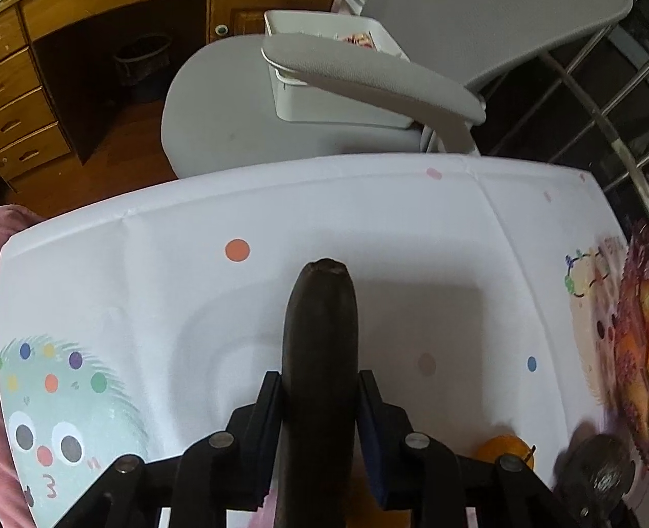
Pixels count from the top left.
distance from camera to pixel (257, 467)? Measure in cm. Answer: About 6.3 cm.
Which is nearest the camera out of pixel (219, 203) and pixel (217, 426)? Answer: Pixel (217, 426).
Checking: how far is pixel (411, 259) from my camera right now? Measure in cm. Answer: About 17.6 cm.
Estimate depth: pixel (368, 297). Measure in cm. Answer: About 16.0 cm.
whether pixel (202, 403) is farther from the viewer than pixel (126, 236)
Write 1 for yes and 0 for no. Answer: 0
Please give distance of pixel (202, 403) from pixel (411, 259). Measure in cm. Answer: About 13.3 cm.
